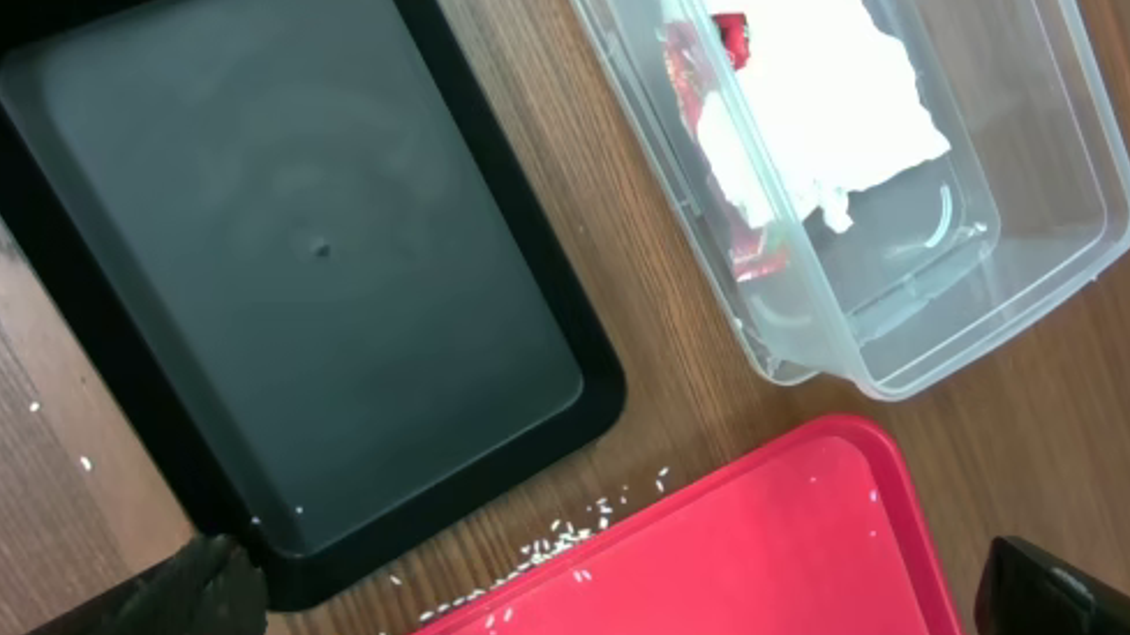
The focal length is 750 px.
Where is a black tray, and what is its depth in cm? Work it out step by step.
Pixel: (199, 88)
Endpoints: (75, 330), (480, 89)
Apparent span = sqrt((480 - 75)^2 + (330 - 89)^2) = 471 px
Actual span: about 20.3 cm
Depth = focal length * actual span / apparent span = 750 * 20.3 / 471 = 32.3 cm
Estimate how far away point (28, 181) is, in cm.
30.6
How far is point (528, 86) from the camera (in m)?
0.376
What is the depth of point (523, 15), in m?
0.374
